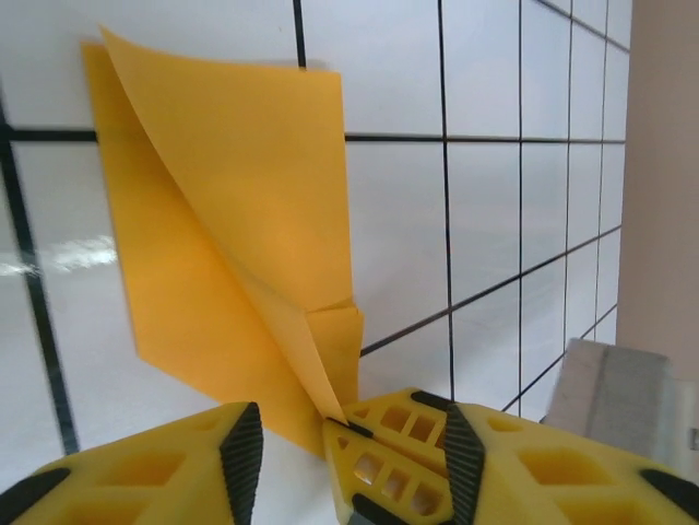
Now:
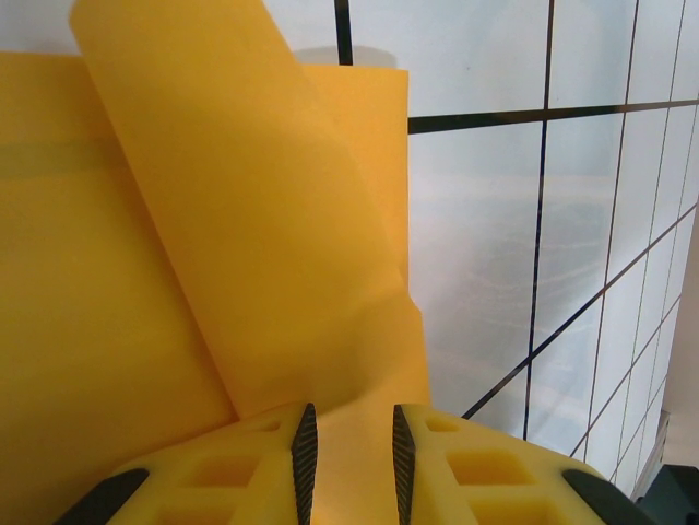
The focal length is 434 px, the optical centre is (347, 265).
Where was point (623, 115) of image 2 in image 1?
[518, 146]
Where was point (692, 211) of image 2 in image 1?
[614, 233]
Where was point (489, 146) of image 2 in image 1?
[400, 155]
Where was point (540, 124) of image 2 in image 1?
[440, 146]
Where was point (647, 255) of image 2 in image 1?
[563, 259]
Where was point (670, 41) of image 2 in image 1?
[557, 97]
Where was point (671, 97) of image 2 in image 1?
[568, 138]
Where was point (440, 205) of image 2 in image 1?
[366, 186]
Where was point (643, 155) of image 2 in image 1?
[545, 178]
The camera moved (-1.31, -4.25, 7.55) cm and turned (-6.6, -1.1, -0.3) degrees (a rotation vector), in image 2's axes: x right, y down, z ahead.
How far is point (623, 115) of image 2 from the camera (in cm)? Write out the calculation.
In image 1: (518, 146)
Lens distortion: small
With the camera's turn undone = (518, 146) rotated by (6.6, 1.1, 0.3) degrees = (536, 90)
Disparity in x = 536 - 623 = -87 px
Pixels from centre = 536 - 347 = 189 px
Depth = (focal length × move right - pixels from centre × move ahead) / disparity = (434 × (-1.31) - 189 × 7.55) / (-87) = (-568.54 - 1426.95) / (-87) = -1995.49 / (-87) = 22.9 cm
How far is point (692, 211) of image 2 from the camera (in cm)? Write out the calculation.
In image 1: (614, 233)
Lens distortion: small
With the camera's turn undone = (614, 233) rotated by (6.6, 1.1, 0.3) degrees = (630, 183)
Disparity in x = 630 - 692 = -62 px
Pixels from centre = 630 - 347 = 283 px
Depth = (focal length × move right - pixels from centre × move ahead) / disparity = (434 × (-1.31) - 283 × 7.55) / (-62) = (-568.54 - 2136.65) / (-62) = -2705.19 / (-62) = 43.6 cm
